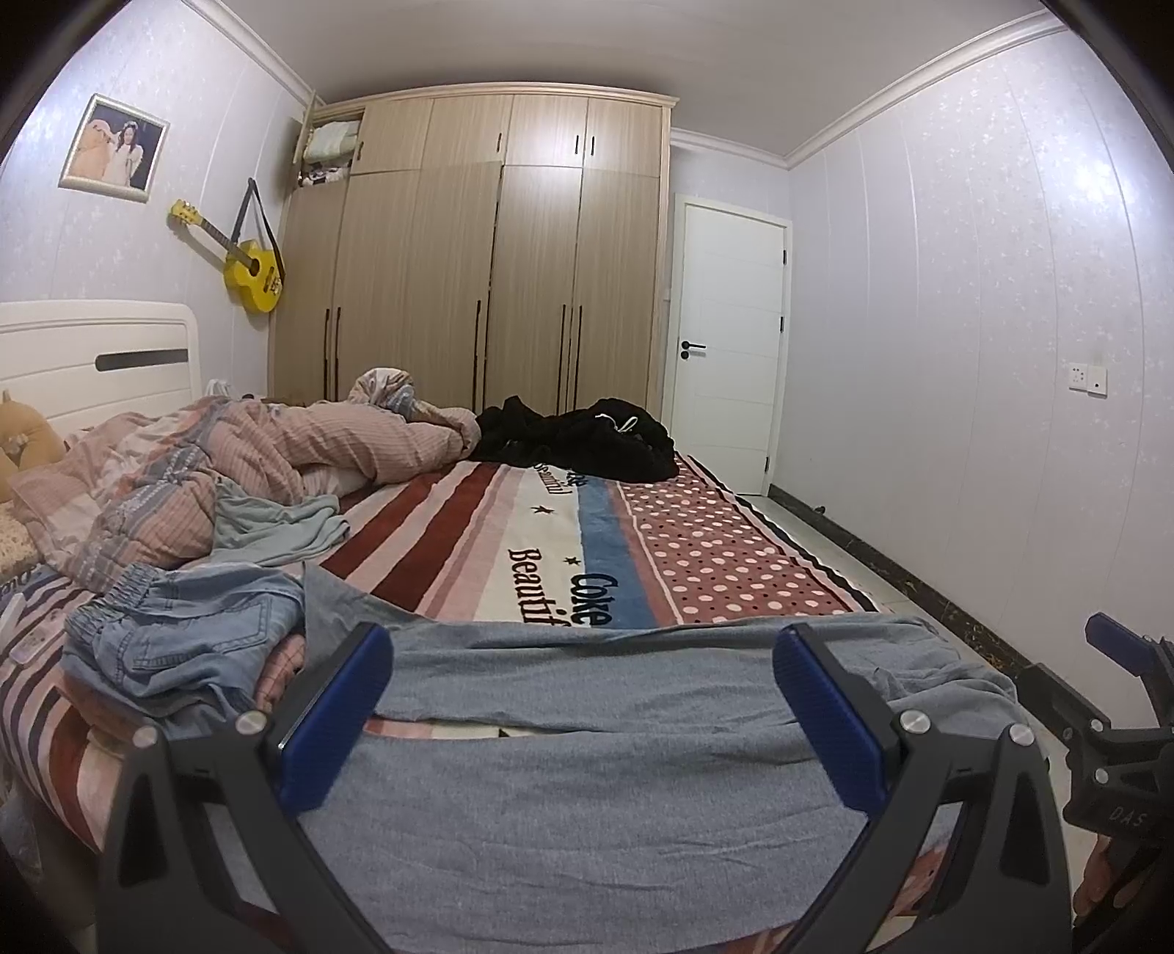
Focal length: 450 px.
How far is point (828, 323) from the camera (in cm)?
229.9
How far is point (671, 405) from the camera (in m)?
2.892
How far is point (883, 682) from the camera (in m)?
0.324
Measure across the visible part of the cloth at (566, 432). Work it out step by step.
Physical size ≈ 60.7 cm
Edge pixels: (477, 420), (674, 447)
Size in pixels = √((674 - 477)² + (447 - 420)²) = 199 px
